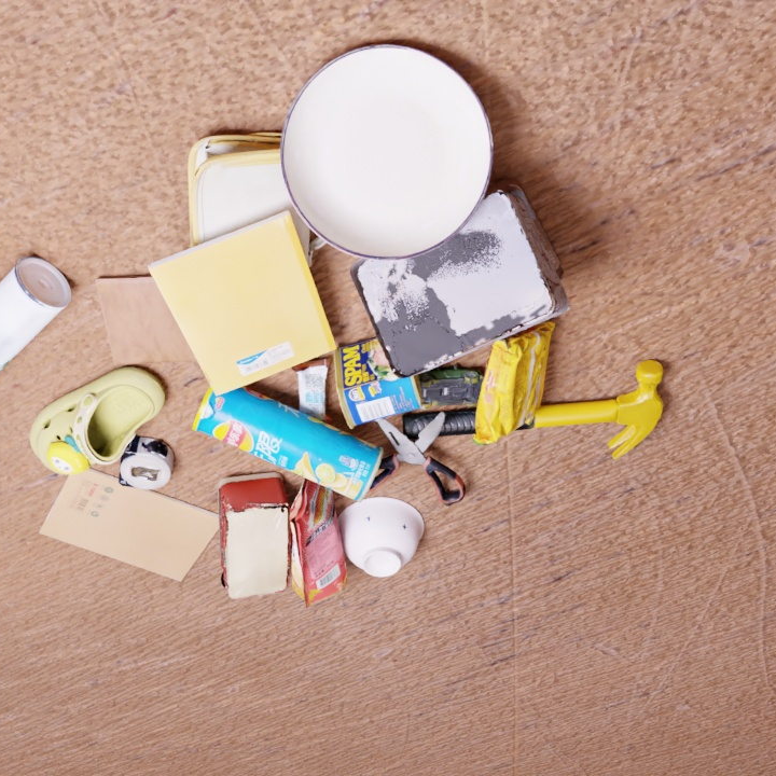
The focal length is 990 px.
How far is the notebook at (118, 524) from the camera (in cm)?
130.9
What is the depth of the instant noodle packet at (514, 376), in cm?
107.3
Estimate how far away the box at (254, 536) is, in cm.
126.3
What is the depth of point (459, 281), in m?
0.93
